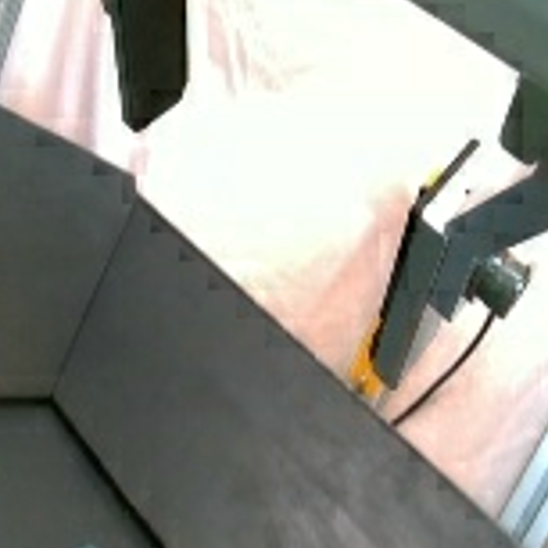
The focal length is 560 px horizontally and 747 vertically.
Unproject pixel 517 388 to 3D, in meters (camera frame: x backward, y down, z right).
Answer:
(-0.560, 0.084, 0.235)

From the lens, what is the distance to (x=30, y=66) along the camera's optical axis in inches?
35.99

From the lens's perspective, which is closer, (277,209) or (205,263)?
(205,263)

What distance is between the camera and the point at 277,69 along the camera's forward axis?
29.08 inches

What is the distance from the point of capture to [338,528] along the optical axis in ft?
1.490

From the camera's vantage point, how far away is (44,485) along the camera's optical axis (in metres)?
0.421

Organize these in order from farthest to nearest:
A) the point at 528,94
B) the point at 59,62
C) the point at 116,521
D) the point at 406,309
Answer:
the point at 59,62 > the point at 116,521 > the point at 406,309 > the point at 528,94

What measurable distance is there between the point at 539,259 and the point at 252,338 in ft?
0.931

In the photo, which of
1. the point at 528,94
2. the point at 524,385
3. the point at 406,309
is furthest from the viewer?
the point at 524,385

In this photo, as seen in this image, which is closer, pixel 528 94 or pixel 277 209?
pixel 528 94

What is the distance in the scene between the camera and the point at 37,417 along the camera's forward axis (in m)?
0.484

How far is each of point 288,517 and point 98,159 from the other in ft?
1.159

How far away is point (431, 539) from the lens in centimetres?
45.5

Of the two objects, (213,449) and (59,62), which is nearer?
(213,449)

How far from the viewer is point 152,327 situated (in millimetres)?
553

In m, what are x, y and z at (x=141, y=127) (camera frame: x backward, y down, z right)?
(-0.156, -0.031, -0.037)

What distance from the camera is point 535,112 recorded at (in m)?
0.093

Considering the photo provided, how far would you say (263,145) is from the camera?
732mm

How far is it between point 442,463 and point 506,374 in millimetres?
92

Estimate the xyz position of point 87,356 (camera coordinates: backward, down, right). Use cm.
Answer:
(-53.4, 6.1, -18.3)

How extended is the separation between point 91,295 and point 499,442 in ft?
1.395

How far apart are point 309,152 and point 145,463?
1.196 ft

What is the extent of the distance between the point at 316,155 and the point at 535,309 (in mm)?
279
